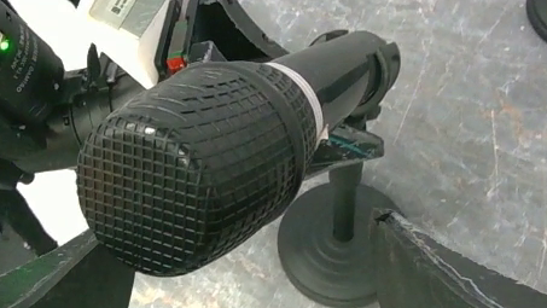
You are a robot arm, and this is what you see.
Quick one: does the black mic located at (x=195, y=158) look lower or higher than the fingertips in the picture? Higher
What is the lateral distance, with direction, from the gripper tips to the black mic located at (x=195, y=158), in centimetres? Left: 1.0 cm
